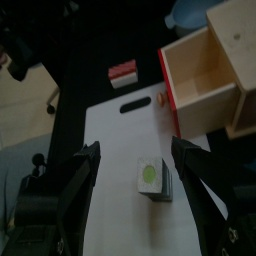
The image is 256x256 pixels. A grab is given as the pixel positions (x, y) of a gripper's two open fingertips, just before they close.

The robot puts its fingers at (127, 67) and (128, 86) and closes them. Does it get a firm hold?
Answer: Yes

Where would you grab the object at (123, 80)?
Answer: [[109, 87], [139, 66]]

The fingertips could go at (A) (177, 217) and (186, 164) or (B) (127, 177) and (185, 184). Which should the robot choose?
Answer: B

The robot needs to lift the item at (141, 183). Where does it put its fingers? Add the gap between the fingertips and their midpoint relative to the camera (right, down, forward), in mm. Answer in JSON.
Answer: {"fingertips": [[135, 183], [174, 181]], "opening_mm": 59, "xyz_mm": [37, 60, 232]}

